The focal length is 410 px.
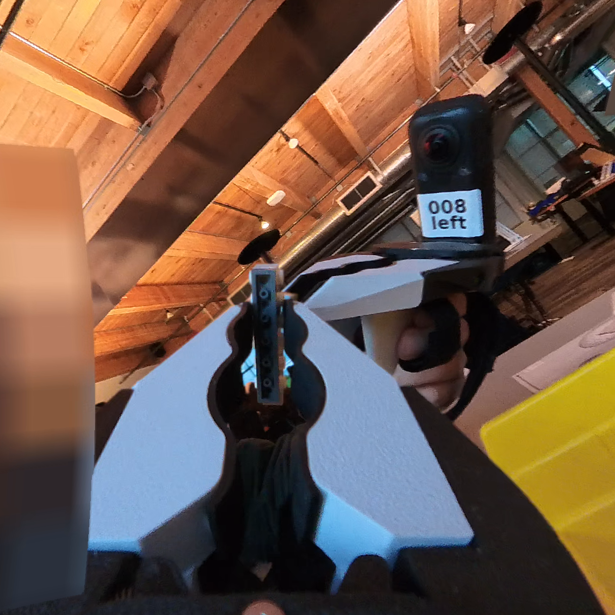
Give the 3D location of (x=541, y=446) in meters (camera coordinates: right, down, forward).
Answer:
(0.108, 0.067, 0.198)

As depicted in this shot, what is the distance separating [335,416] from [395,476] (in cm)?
1.8

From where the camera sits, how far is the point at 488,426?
0.672 feet

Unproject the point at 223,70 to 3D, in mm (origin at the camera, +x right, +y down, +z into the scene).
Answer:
(-625, -1676, 3079)

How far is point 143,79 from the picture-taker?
3.21 m

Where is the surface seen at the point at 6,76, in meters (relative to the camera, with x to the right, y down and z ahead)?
(-1.886, -1.421, 2.532)

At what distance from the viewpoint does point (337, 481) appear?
7.1 cm

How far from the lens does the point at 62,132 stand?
309.9 centimetres

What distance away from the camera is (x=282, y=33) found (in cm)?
294.0

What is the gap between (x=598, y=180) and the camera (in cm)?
441.0

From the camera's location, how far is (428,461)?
0.252ft

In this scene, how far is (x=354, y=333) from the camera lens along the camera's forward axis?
0.790 feet

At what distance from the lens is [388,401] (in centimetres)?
9.1
